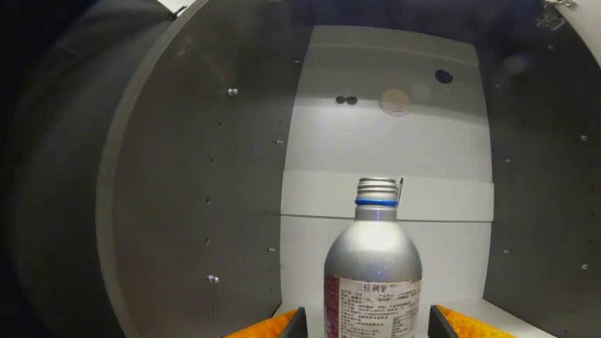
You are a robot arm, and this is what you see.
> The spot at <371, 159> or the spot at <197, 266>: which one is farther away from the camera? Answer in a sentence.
The spot at <371, 159> is the more distant one.
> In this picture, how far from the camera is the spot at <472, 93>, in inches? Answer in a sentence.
Its depth is about 12.6 in.
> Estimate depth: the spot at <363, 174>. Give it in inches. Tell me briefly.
Roughly 12.7 in.
